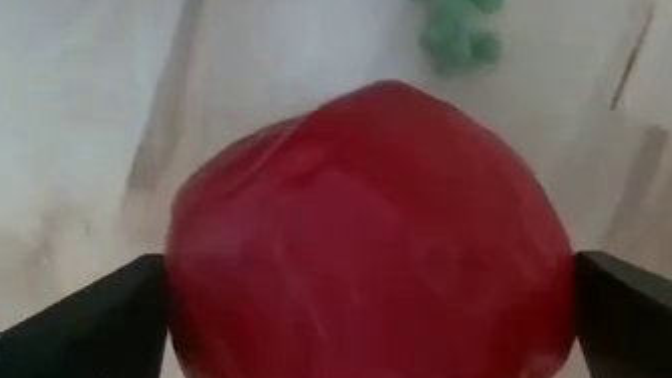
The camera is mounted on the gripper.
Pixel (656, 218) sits 138mm from the camera.
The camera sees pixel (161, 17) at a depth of 145mm.
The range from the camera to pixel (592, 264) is 102mm.
